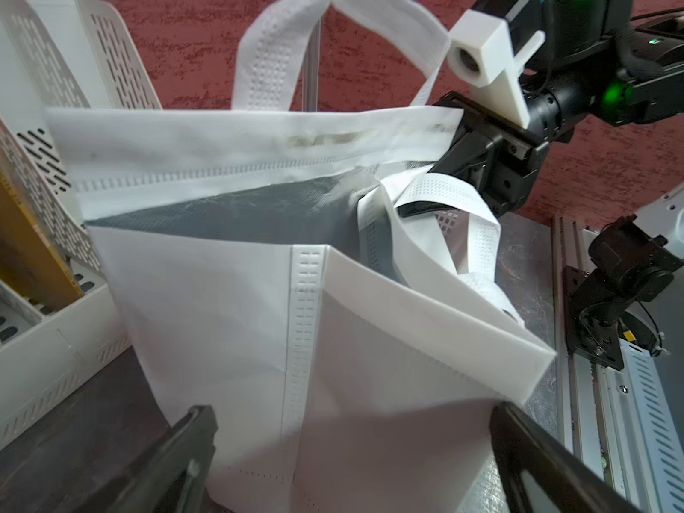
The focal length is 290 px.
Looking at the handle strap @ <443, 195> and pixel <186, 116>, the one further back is the handle strap @ <443, 195>.
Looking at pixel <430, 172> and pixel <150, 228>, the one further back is pixel <430, 172>.
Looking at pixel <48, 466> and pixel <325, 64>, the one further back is pixel <325, 64>.
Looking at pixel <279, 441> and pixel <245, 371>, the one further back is pixel <279, 441>.
